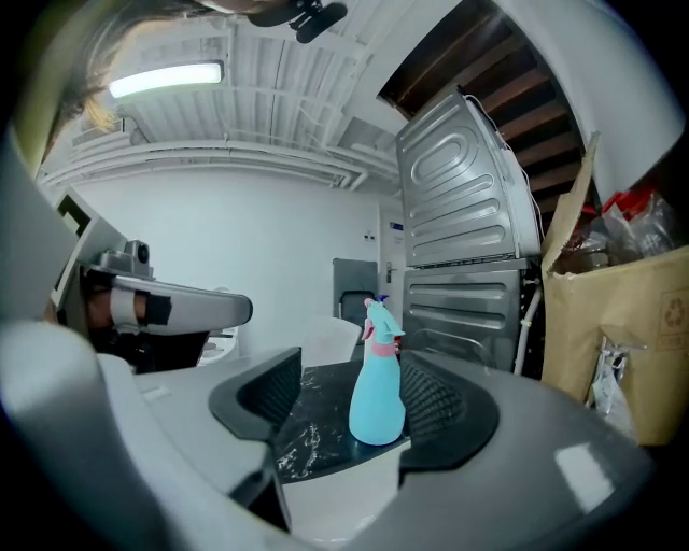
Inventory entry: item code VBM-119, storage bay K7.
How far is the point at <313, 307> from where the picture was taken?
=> 6.3 ft
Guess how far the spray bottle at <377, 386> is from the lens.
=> 0.6 ft
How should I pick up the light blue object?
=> Grip it gently around the body and keep it upright, without pressing the pink trigger.
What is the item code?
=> The item code is VBM-119.
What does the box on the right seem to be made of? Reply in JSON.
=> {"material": "cardboard"}
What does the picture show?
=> A gripper's two dark jaws are on either side of a light blue spray bottle on a dark surface, in a white-walled room with metal appliances and an open box on the right.
